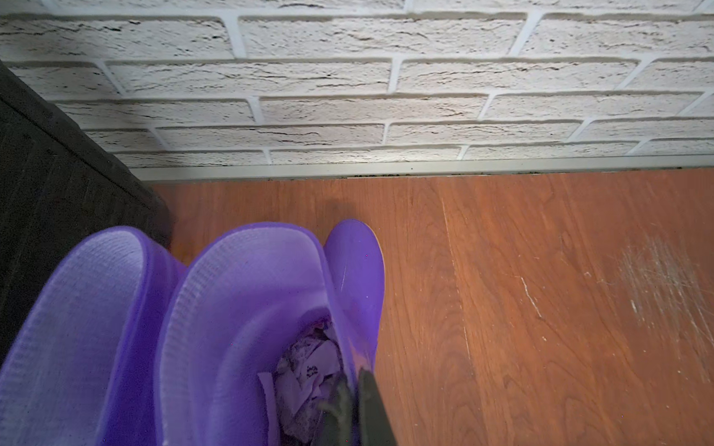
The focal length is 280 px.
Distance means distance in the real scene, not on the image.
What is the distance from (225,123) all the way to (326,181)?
0.159 m

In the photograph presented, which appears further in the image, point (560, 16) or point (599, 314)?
point (599, 314)

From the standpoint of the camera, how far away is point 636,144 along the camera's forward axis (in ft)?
1.553

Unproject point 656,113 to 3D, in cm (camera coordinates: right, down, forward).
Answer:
(43.6, -15.0, 41.1)

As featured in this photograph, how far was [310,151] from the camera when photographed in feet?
1.461

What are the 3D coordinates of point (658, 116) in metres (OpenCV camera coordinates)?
(0.447, -0.149, 0.418)

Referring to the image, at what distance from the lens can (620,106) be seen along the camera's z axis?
400 millimetres

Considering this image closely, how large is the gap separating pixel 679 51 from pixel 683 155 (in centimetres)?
28.6

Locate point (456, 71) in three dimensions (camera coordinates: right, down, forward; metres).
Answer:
(0.119, -0.169, 0.335)

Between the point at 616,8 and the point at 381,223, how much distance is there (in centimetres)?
33.1

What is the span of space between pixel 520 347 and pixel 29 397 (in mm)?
436

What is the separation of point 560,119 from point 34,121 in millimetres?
585

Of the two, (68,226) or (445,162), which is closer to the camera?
(68,226)

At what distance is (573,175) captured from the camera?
1.525 ft

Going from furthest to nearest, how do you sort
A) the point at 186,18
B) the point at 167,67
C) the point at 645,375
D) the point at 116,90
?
1. the point at 645,375
2. the point at 116,90
3. the point at 167,67
4. the point at 186,18

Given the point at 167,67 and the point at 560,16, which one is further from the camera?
the point at 167,67

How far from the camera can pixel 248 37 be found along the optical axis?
0.945ft

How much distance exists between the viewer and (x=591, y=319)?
0.381 metres

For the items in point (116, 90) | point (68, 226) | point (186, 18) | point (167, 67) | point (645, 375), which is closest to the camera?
point (68, 226)

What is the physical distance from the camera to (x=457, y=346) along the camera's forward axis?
0.362 m

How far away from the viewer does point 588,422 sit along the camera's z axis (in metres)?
0.338

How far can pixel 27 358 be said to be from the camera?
0.407ft
